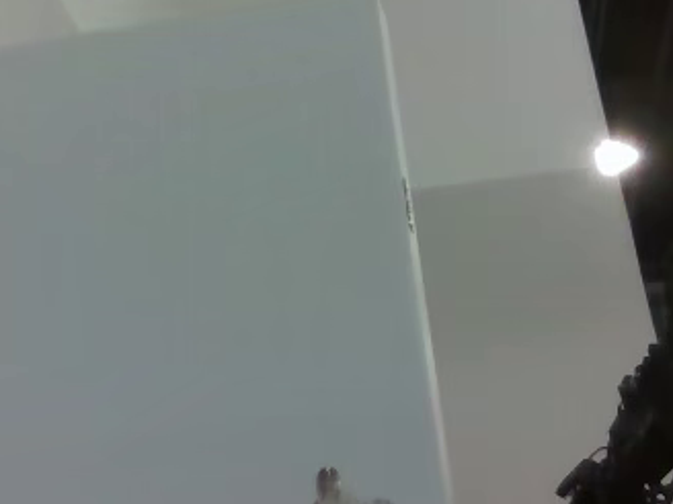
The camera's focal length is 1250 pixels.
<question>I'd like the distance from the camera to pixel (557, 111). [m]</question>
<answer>2.079 meters.</answer>
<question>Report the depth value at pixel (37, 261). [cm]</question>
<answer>97.0 centimeters.</answer>
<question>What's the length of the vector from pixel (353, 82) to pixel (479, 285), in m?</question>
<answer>0.986 meters.</answer>
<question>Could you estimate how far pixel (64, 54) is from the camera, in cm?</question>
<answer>105.7 centimeters.</answer>
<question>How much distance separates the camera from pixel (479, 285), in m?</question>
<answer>1.947 meters.</answer>
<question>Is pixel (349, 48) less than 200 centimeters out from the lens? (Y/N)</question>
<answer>Y.</answer>
